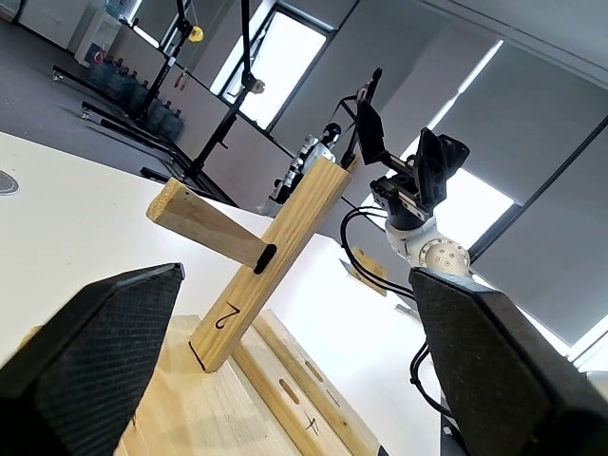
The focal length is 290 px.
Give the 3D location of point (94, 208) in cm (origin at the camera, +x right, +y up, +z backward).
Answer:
(-28.4, 5.5, -39.3)

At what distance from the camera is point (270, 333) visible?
36.7cm

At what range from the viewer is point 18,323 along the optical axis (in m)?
0.215

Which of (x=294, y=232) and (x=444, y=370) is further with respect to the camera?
(x=294, y=232)

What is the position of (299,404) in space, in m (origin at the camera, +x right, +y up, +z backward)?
(-0.004, -0.158, -0.295)

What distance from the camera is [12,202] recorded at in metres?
0.306

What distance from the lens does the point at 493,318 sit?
0.199ft

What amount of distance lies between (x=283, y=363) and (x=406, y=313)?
1000 millimetres

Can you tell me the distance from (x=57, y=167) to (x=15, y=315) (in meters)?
0.290

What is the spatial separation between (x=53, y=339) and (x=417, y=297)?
94 mm

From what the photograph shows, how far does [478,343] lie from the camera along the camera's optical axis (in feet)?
0.209

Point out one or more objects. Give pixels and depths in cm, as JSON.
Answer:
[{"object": "leg", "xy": [284, 257], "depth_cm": 23.2}]

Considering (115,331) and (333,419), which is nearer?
(115,331)

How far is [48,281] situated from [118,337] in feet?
0.893

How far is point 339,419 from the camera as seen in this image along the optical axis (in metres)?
0.309

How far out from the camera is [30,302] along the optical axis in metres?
0.234

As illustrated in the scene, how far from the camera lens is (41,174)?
376 millimetres
